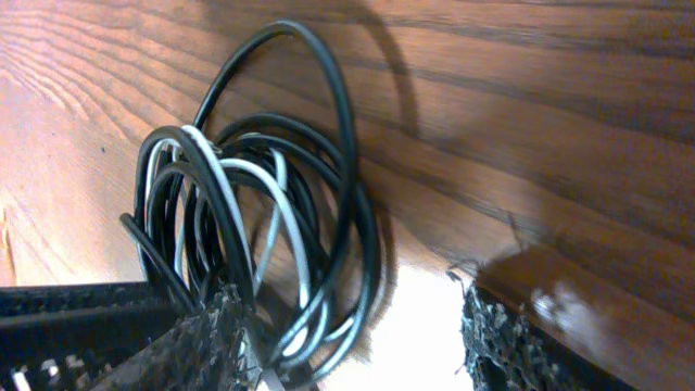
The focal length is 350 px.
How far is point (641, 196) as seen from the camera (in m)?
0.07

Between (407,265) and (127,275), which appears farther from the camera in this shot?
(127,275)

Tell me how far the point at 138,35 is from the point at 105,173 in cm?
12.2

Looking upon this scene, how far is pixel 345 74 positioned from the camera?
0.11 metres

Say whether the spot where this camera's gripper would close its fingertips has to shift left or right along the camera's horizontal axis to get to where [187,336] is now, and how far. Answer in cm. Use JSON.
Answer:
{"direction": "left", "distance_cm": 3.3}

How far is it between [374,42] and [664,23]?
0.06 m

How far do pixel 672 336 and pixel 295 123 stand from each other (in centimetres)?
11.4

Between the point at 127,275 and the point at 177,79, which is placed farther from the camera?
the point at 127,275

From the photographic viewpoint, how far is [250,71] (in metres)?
0.14

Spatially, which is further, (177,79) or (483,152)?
(177,79)

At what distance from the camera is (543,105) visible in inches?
3.06

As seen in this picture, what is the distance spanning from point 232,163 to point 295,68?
0.04 m

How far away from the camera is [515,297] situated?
0.09 metres

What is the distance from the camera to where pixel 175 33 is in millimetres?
172

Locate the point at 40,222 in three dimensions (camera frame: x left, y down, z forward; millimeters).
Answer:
(398, 37, 457)

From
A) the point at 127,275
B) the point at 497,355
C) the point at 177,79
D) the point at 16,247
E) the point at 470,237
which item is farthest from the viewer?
the point at 16,247

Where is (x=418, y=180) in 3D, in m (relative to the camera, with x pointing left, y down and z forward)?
(-0.021, -0.004, 0.100)

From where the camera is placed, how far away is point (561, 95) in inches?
2.96

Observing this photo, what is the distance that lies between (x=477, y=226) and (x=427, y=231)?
15mm

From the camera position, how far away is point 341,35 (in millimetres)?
109

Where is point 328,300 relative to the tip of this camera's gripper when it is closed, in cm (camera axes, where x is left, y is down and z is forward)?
(0.5, 0.1, 2.5)

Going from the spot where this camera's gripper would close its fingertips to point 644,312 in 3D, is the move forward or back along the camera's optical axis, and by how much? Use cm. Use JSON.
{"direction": "back", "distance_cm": 2.3}

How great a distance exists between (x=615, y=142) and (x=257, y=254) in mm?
131

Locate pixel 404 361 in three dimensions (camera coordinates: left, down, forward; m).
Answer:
(-0.020, 0.054, 0.114)

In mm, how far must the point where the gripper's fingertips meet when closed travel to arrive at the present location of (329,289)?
22

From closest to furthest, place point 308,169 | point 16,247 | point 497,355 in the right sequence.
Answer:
point 497,355 < point 308,169 < point 16,247

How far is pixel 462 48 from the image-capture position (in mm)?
87
